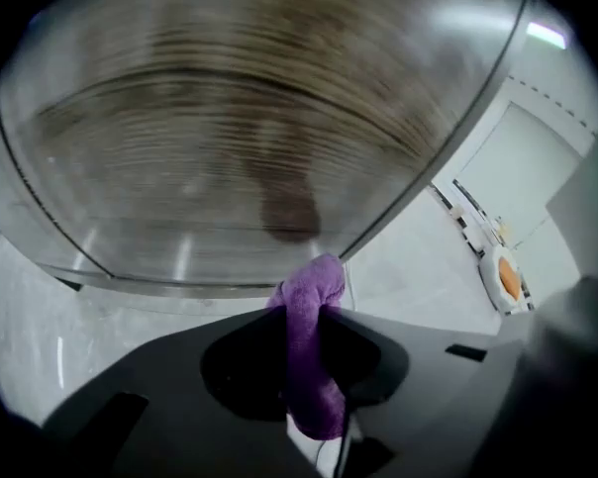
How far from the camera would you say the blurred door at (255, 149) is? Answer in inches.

About 2.8 inches.

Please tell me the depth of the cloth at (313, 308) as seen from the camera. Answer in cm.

Maybe 9.0 centimetres.

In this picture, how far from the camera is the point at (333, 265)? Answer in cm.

Approximately 10.8 centimetres.

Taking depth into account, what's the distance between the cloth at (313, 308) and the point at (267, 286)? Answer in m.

0.181 metres

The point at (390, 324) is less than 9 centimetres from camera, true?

yes

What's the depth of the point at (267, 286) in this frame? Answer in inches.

The depth is 10.0 inches.

